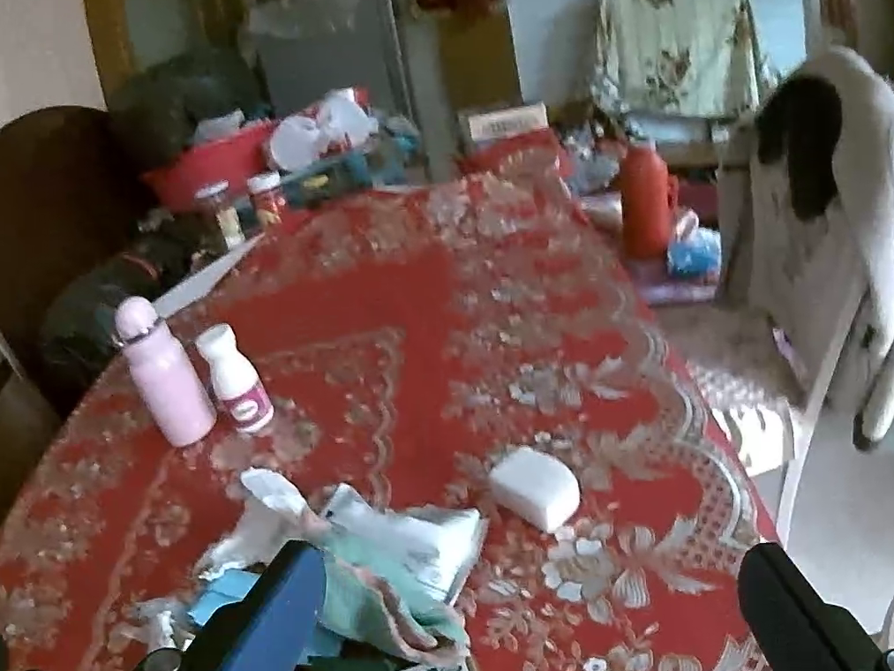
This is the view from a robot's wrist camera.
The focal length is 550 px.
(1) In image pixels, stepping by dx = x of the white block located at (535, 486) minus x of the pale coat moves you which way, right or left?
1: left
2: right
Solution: 1
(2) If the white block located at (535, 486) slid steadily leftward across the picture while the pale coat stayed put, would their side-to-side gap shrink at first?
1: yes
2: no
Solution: 2
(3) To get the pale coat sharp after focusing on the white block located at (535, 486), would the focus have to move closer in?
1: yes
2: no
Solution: 2
